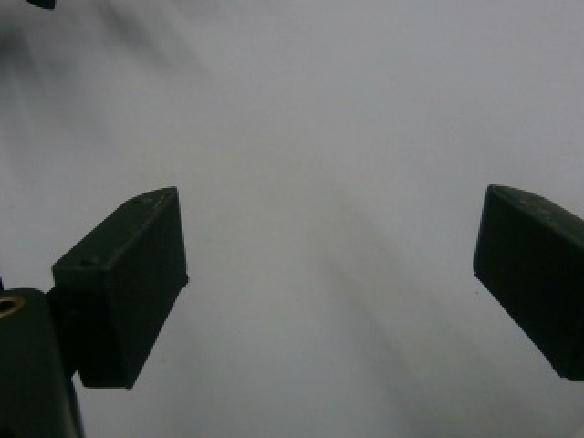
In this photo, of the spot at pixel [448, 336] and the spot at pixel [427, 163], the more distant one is the spot at pixel [427, 163].
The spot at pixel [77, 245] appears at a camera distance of 7.6 cm.
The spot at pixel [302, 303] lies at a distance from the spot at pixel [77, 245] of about 11.9 cm.
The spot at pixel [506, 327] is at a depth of 16.0 cm.
